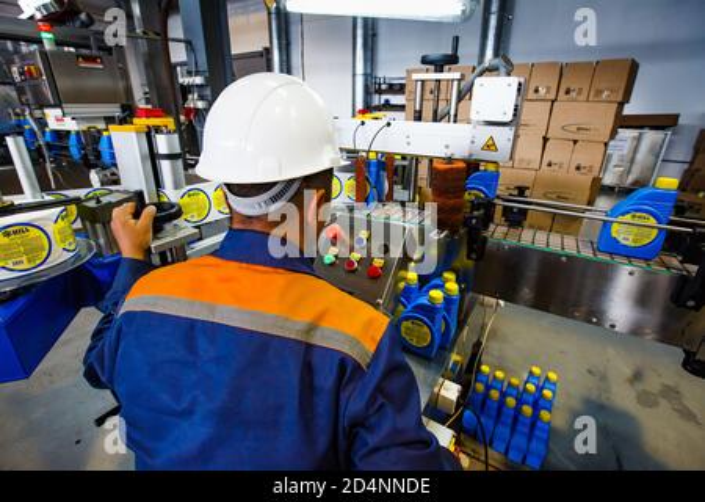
real length of the plastic bottle with yellow cap located at (641,214)	271 millimeters
distance camera to the cardboard box located at (585,121)	2571 millimeters
the white hard hat located at (267,132) width	203 millimeters
the plastic bottle with yellow cap located at (641,214)_width	163 millimeters
